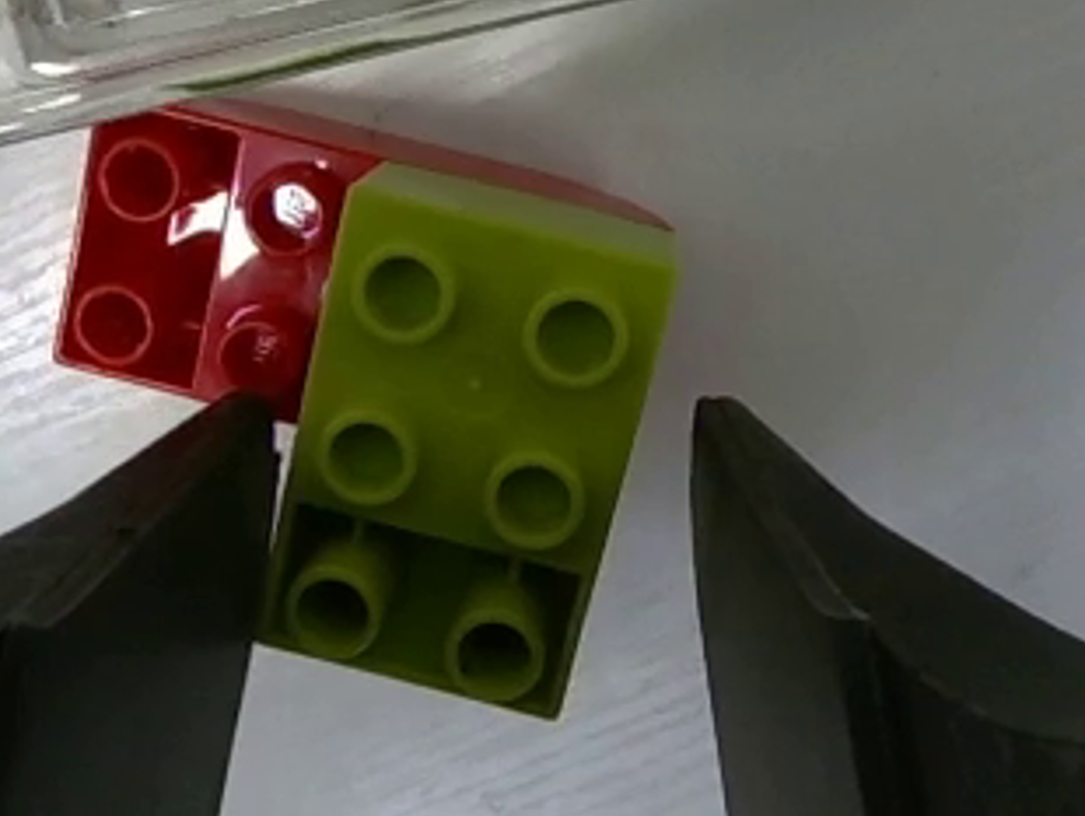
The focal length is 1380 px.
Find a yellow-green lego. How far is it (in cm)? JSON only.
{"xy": [488, 337], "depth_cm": 12.3}
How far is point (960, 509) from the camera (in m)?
0.17
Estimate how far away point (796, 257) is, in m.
0.16
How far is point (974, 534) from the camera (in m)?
0.17
